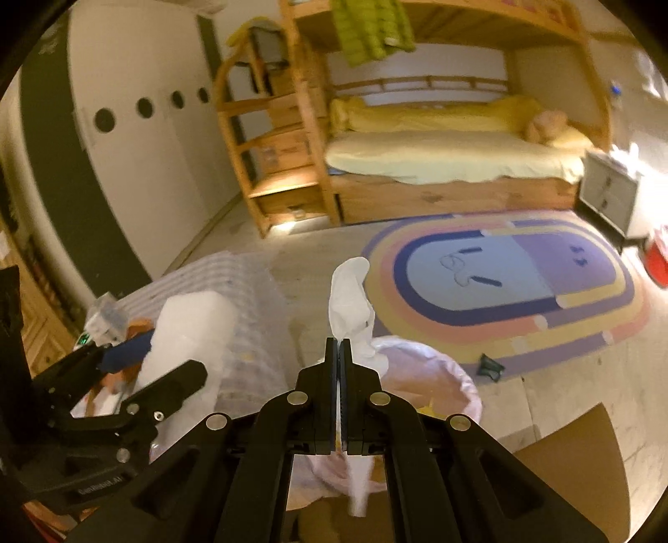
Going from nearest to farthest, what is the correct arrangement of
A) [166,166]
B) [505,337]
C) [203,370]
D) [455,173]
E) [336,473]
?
1. [203,370]
2. [336,473]
3. [505,337]
4. [455,173]
5. [166,166]

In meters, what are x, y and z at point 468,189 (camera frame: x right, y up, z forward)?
(0.656, 0.477, 1.111)

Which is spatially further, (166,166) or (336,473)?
(166,166)

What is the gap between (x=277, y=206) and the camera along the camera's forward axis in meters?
1.471

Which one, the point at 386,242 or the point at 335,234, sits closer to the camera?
the point at 386,242

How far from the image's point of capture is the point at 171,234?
55.75 inches

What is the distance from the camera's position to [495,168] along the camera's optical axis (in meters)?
1.009

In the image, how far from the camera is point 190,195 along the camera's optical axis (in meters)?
1.588

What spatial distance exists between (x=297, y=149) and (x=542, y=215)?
1.513m

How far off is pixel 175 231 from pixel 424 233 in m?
1.522

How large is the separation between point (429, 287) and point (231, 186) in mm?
2029

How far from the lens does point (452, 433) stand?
6.0cm

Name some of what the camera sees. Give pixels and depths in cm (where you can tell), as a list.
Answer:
- pale pink bag [426, 376]: 40.7 cm
- pastel rug [509, 284]: 78.9 cm
- small dark scrap [491, 366]: 59.4 cm
- thin white wrapper [351, 301]

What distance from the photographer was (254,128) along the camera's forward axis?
2252 mm

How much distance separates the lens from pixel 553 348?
55.5 cm

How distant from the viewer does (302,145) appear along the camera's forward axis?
1.409 meters

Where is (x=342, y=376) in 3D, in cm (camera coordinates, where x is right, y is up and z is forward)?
(0.2, -3.6, 9.7)

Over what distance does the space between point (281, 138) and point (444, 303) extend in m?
1.328
